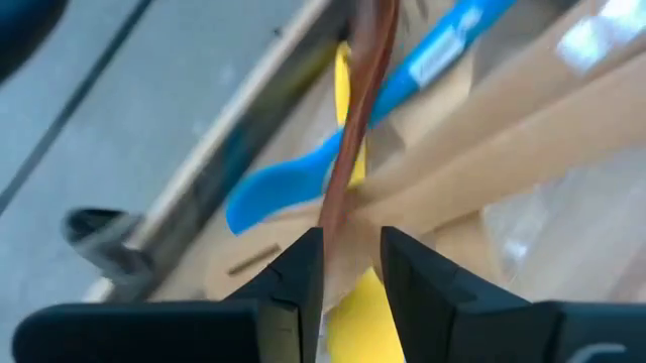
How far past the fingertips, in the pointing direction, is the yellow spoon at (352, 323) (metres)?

0.044 m.

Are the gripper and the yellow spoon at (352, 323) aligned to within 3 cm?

No.

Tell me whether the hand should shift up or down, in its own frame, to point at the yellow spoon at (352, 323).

Down.

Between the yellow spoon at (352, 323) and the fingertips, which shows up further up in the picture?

The fingertips.

